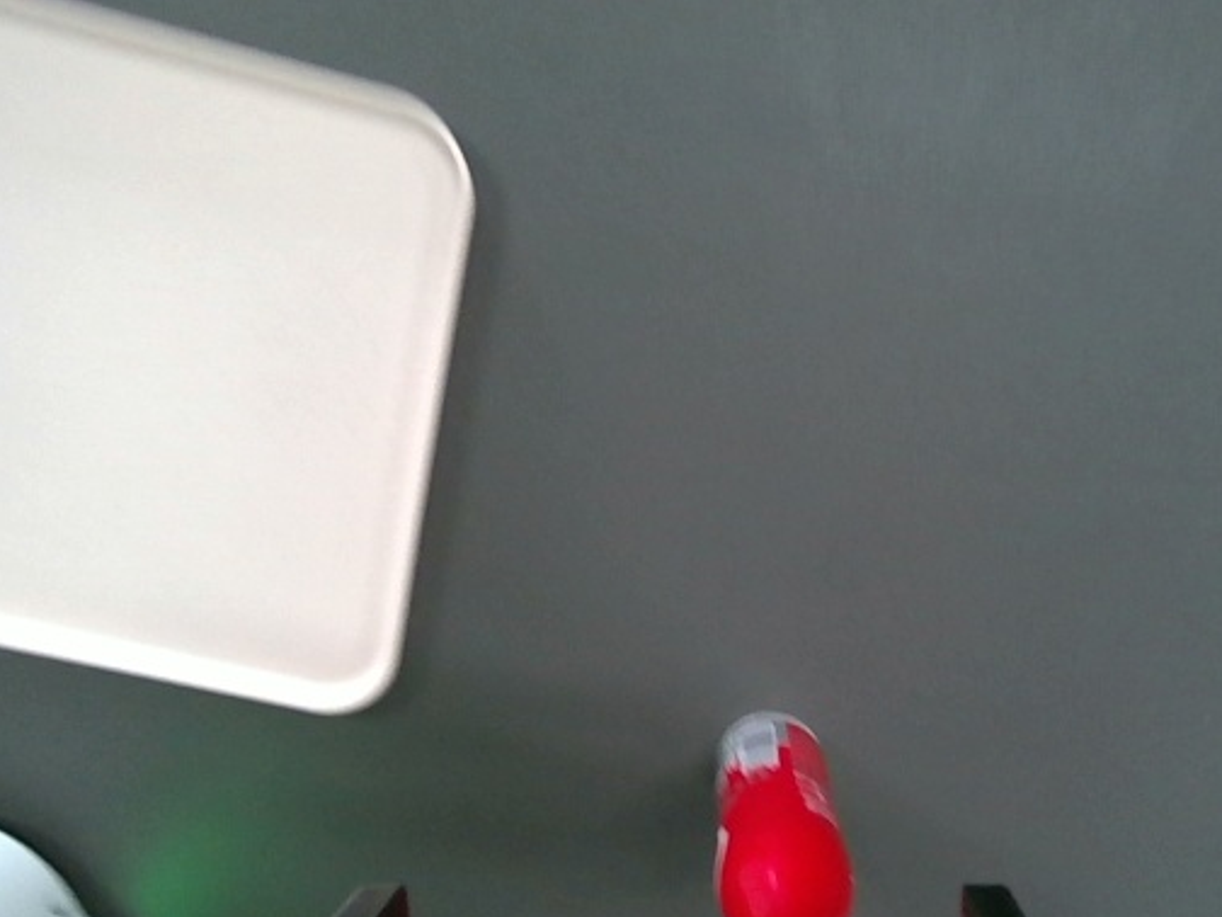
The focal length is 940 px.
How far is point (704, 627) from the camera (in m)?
0.444
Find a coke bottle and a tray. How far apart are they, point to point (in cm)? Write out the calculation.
Coke bottle: at (777, 884), depth ~ 32.4 cm
Tray: at (163, 365), depth ~ 39.8 cm
Offset in the image plane ~ 32.7 cm
Depth offset = 39.8 - 32.4 = 7.4 cm
Distance = sqrt(offset in the image plane**2 + depth offset**2) = sqrt(32.7**2 + 7.4**2) = 33.5 cm
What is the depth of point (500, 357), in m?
0.408
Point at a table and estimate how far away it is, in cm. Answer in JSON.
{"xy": [1036, 365], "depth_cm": 42.4}
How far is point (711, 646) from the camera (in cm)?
44.7
